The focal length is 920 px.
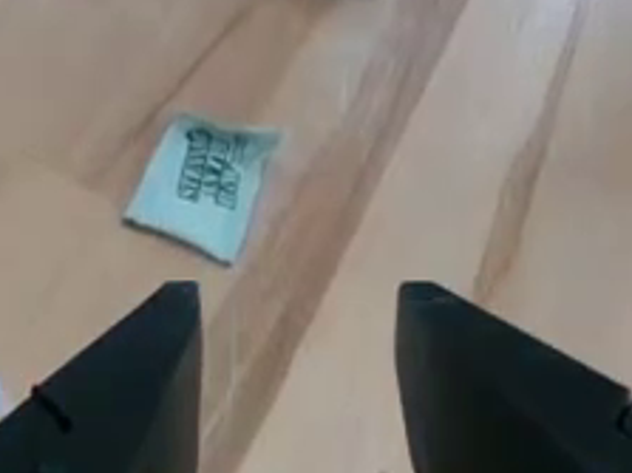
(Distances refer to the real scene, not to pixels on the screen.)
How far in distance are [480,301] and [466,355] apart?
0.643 feet

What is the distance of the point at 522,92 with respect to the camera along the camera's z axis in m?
0.351

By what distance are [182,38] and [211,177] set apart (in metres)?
0.066

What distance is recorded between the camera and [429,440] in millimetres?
97

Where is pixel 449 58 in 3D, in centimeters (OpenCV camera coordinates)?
(4.9, -6.8, 35.0)

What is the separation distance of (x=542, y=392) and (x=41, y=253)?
0.186m

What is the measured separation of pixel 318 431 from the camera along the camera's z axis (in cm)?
23.7

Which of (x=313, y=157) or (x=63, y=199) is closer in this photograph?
(x=63, y=199)

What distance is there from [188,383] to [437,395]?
2.5 centimetres

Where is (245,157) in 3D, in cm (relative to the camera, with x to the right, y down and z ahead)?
(-2.3, -2.5, 28.3)

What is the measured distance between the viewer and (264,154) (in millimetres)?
288

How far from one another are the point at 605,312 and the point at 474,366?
0.722ft

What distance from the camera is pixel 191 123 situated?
0.284 meters

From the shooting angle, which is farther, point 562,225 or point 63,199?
point 562,225

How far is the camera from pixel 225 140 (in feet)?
0.931

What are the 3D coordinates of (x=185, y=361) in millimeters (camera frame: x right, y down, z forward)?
(-12, 11, 85)

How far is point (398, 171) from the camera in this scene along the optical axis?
0.997 ft

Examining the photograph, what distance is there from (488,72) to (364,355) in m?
0.145

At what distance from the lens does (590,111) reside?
1.169 ft

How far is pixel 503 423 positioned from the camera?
0.080m
